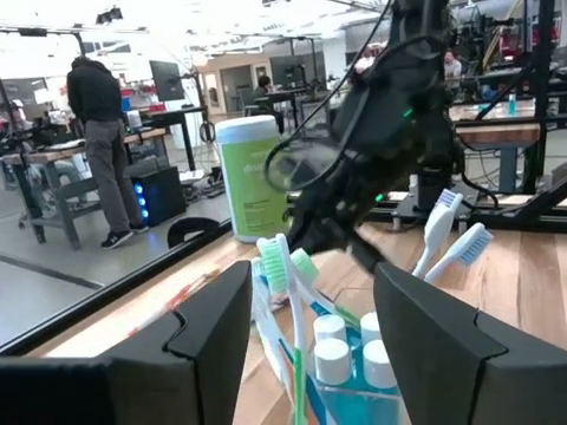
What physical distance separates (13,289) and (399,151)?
342.5 centimetres

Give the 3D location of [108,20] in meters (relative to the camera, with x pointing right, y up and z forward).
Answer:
(-2.231, 2.443, 4.861)

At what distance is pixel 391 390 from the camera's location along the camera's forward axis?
0.240 m

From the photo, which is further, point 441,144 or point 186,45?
point 186,45

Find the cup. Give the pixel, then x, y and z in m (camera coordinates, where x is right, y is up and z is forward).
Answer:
(332,353), at (0.032, -0.092, 0.247)

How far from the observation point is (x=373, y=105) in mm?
342

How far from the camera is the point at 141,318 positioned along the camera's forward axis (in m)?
0.507

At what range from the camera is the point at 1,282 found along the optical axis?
306.9cm

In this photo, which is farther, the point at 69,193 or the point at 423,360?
the point at 69,193

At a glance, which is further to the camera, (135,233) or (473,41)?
(135,233)

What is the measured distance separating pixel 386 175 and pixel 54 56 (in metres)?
5.366

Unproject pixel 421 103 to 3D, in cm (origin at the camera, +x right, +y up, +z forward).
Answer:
(12.3, 9.8, 34.1)

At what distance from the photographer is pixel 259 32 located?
5.136 metres

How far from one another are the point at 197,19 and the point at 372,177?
5.474 m

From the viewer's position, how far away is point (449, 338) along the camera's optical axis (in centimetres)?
6.6

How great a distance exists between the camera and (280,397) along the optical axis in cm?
34.6

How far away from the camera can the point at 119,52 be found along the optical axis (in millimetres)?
4975

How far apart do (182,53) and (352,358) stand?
563.2 cm
